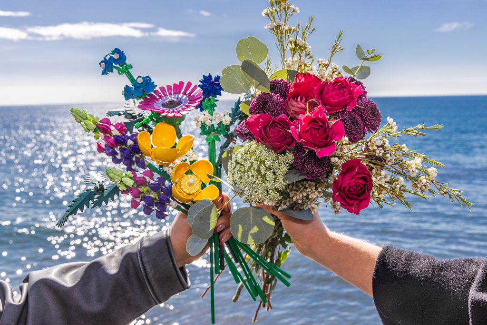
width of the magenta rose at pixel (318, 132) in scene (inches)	2.1
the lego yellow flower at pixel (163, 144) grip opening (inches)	3.1
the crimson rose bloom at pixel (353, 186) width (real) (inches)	2.6
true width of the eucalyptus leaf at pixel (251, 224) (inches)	2.3
